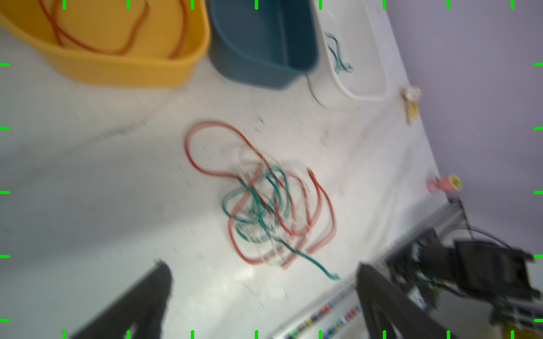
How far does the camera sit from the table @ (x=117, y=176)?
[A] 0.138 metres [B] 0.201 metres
B
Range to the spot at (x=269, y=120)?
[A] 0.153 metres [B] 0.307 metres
B
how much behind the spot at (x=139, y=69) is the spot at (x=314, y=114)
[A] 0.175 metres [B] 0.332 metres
A
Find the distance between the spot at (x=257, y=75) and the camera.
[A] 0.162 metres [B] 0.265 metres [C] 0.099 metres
B
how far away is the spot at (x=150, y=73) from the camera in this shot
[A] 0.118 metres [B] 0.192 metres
B
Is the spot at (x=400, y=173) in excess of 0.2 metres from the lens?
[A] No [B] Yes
B
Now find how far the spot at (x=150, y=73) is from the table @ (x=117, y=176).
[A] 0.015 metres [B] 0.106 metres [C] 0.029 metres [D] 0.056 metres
B
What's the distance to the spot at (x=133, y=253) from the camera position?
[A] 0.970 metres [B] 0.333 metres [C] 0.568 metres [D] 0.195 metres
D
